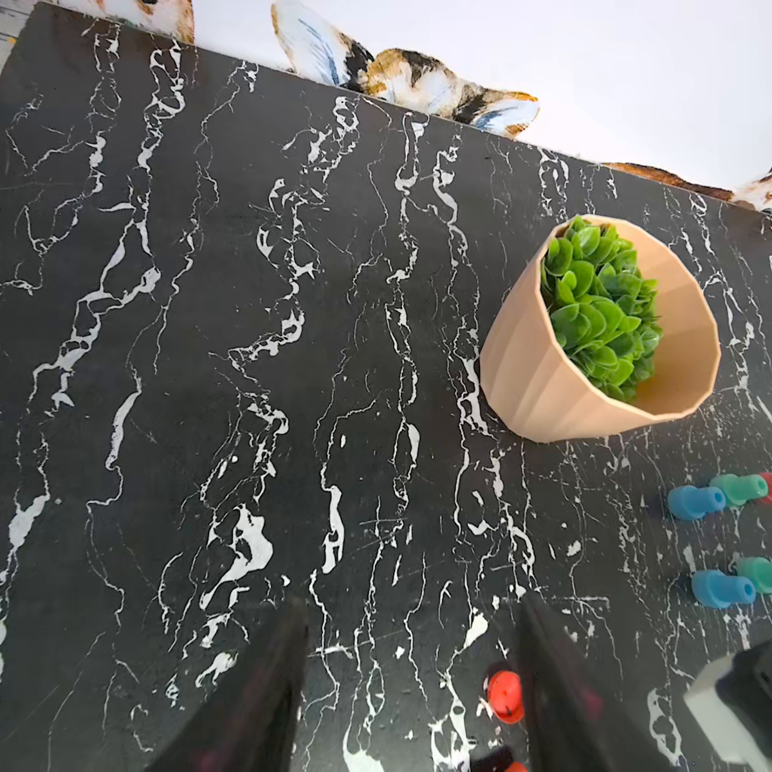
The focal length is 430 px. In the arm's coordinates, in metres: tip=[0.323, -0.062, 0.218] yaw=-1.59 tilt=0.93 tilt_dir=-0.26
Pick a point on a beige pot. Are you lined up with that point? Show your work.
Beige pot: pixel (547, 403)
Where the gripper would land if it went straight down: (318, 597)
Offset right in the image: about 0.127 m
Offset up in the image: about 0.104 m
Image right, in the arm's axes = (cos(yaw), sin(yaw)) = (cos(-1.59), sin(-1.59)) = (-0.019, -1.000)
Image up, in the arm's axes = (-sin(yaw), cos(yaw)) = (1.000, -0.019)
Move = offset right * image right + offset up * image up = 0.127 * (-0.019, -1.000) + 0.104 * (1.000, -0.019) = (0.102, -0.129) m
Target = tip + move = (0.323, -0.062) + (0.102, -0.129) = (0.425, -0.191) m
Distance to move = sqrt(0.102^2 + (-0.129)^2) = 0.164 m
Lined up (within 0.02 m)? 0.164 >= 0.02, so no
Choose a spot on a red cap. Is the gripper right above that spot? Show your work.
Red cap: pixel (504, 684)
Where the gripper would land if it went straight down: (318, 597)
Offset right in the image: about 0.123 m
Offset up in the image: about -0.051 m
Image right, in the arm's axes = (cos(yaw), sin(yaw)) = (cos(-1.59), sin(-1.59)) = (-0.019, -1.000)
Image up, in the arm's axes = (-sin(yaw), cos(yaw)) = (1.000, -0.019)
Move = offset right * image right + offset up * image up = 0.123 * (-0.019, -1.000) + (-0.051) * (1.000, -0.019) = (-0.053, -0.122) m
Target = tip + move = (0.323, -0.062) + (-0.053, -0.122) = (0.270, -0.184) m
Distance to move = sqrt((-0.053)^2 + (-0.122)^2) = 0.133 m
Lined up (within 0.02 m)? 0.133 >= 0.02, so no
